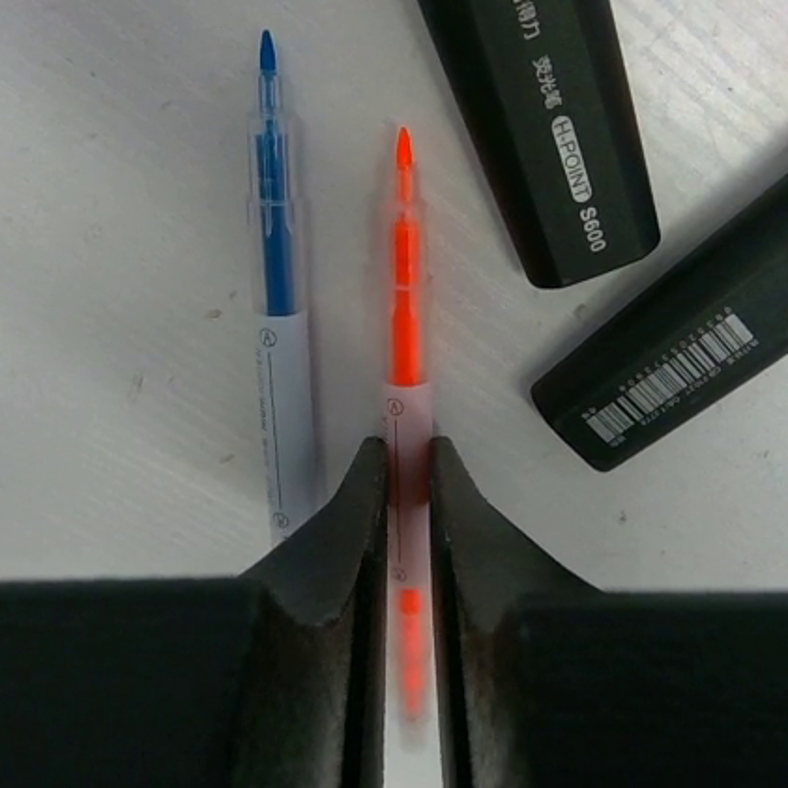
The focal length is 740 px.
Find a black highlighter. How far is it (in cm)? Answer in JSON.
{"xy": [526, 77], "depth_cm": 10.8}
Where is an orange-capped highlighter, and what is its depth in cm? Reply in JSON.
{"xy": [779, 266], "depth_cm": 12.1}
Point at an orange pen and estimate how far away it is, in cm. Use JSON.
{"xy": [405, 285], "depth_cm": 13.4}
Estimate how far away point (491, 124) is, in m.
0.114
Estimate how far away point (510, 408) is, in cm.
14.7
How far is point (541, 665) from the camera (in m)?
0.034
